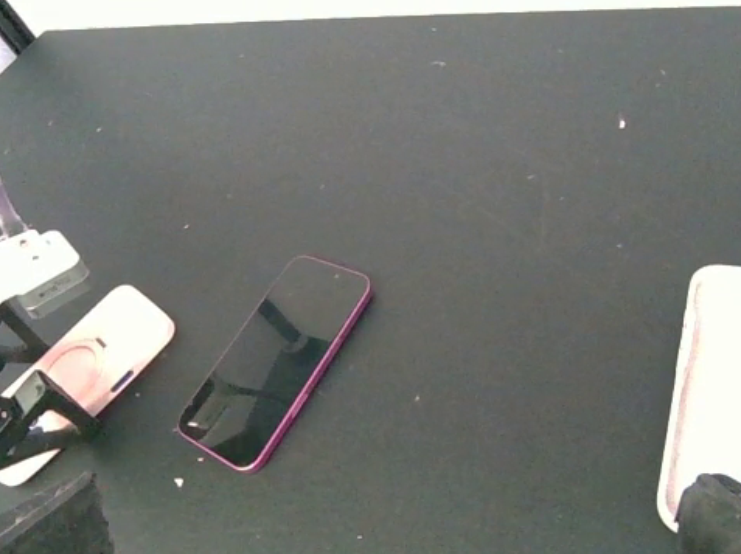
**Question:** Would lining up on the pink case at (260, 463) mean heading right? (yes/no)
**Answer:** no

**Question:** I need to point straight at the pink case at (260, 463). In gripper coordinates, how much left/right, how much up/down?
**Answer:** left: 2.9 inches / down: 6.7 inches

